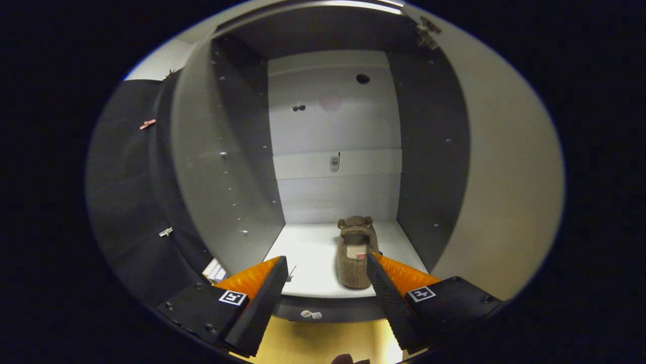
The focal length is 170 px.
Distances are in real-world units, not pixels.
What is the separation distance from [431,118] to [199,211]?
389mm

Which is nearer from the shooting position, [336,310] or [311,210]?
[336,310]

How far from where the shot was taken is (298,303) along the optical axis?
0.688 ft

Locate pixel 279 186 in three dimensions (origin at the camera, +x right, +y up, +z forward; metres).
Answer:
(-0.132, 0.006, 0.445)

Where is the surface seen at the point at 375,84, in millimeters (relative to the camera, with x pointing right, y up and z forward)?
(129, 318, 342)

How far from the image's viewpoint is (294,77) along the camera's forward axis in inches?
13.70

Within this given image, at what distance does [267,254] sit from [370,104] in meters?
0.486

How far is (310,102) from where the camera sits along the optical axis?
373mm

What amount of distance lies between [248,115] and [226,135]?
0.097m

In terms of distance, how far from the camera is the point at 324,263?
0.996ft

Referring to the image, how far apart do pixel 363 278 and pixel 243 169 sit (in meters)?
0.302

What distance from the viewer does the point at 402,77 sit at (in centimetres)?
27.2

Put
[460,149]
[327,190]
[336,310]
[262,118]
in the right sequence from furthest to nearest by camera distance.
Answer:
[327,190] > [262,118] > [336,310] > [460,149]

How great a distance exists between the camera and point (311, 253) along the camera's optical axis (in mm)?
340

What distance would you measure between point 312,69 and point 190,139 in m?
0.382

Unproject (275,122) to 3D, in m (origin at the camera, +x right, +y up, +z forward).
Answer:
(-0.137, 0.201, 0.392)

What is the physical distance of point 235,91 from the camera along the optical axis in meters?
0.227

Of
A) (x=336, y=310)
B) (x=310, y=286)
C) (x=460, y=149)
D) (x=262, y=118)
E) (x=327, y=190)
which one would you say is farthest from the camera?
(x=327, y=190)

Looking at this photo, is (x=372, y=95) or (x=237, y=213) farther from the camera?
(x=372, y=95)

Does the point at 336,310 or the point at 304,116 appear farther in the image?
the point at 304,116

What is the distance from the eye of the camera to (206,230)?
0.173 m

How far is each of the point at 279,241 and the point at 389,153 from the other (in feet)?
1.239

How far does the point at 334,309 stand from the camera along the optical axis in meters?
0.197
